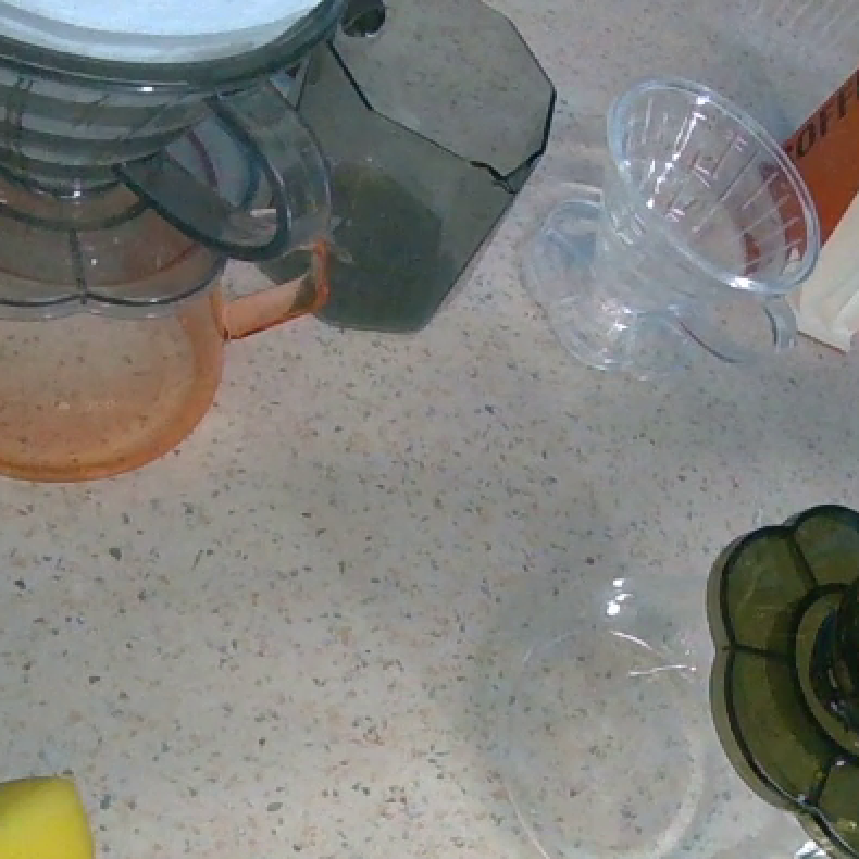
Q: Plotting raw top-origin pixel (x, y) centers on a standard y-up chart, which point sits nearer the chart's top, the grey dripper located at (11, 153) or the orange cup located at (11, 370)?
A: The orange cup.
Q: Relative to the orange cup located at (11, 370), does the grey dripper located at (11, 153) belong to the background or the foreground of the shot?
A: The foreground.
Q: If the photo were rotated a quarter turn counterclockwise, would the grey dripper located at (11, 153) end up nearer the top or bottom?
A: Bottom.
